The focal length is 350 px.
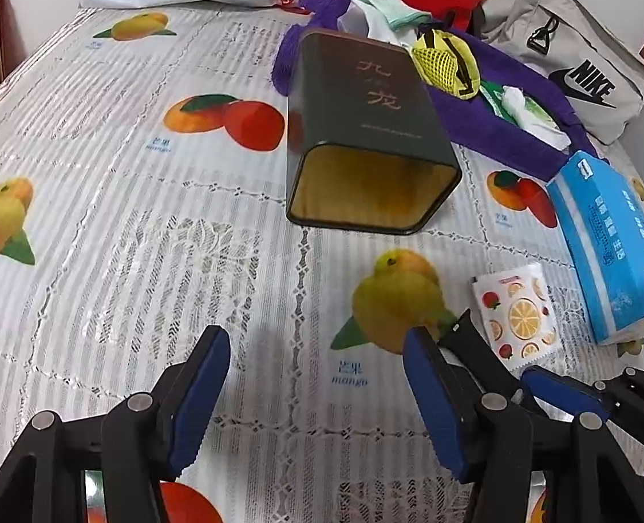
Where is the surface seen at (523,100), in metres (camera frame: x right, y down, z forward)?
(0.217, -0.168, 0.303)

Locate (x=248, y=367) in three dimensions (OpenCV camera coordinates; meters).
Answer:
(-0.032, 0.047, 0.147)

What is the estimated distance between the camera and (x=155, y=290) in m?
0.153

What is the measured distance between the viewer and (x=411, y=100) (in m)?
0.172

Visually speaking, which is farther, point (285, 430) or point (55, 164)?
point (55, 164)

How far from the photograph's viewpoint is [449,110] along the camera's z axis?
24.7cm

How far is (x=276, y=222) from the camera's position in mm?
189

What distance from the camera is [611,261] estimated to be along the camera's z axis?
0.655 ft

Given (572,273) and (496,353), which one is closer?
(496,353)

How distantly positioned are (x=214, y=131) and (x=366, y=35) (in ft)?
0.516

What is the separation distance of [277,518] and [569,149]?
1.352 ft

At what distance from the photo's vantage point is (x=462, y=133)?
0.261 meters

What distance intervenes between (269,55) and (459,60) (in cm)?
18.7

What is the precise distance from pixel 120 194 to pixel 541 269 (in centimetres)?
28.6

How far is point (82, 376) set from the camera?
0.123m

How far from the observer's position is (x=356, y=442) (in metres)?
0.142

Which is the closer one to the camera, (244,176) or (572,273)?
(244,176)

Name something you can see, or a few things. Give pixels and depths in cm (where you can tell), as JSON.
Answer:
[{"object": "fruit-print tablecloth", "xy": [105, 201], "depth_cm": 16.7}, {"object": "purple cloth", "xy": [494, 126], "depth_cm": 25.0}, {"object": "yellow mesh pouch", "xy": [443, 60]}, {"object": "grey Nike bag", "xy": [575, 63], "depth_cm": 33.3}, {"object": "dark green tin", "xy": [368, 132], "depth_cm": 14.9}]
